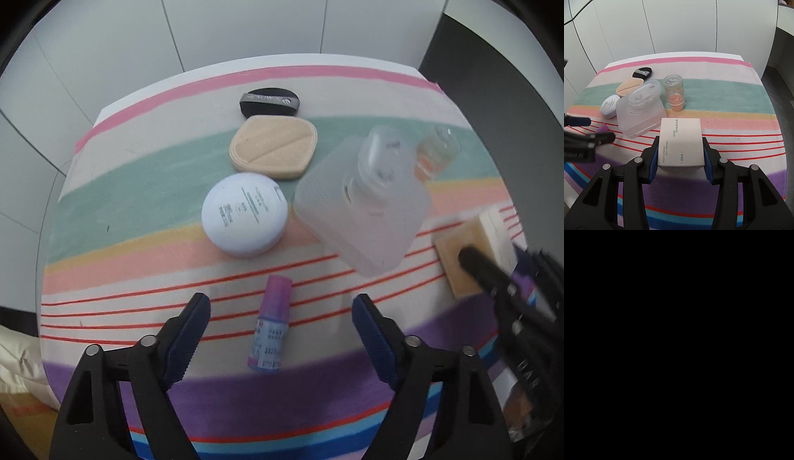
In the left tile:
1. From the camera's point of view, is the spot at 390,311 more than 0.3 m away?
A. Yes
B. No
B
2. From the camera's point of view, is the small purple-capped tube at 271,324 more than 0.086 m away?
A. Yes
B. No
A
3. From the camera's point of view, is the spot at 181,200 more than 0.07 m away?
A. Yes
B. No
A
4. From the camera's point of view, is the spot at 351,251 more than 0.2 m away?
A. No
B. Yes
A
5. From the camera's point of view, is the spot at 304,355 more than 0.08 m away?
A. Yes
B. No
A
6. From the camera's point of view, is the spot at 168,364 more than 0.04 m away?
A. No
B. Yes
B
